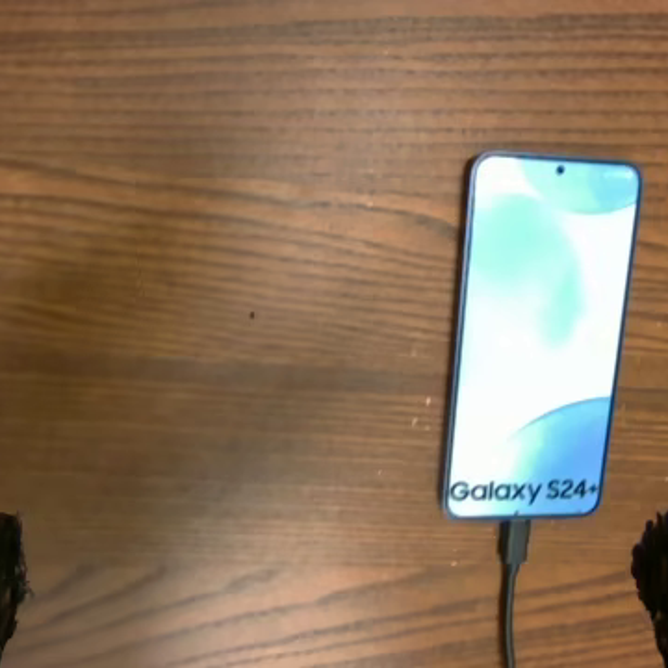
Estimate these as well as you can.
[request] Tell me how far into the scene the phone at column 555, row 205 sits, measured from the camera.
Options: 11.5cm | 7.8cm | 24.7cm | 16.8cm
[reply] 24.7cm
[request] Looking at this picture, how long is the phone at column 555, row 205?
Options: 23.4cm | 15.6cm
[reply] 15.6cm
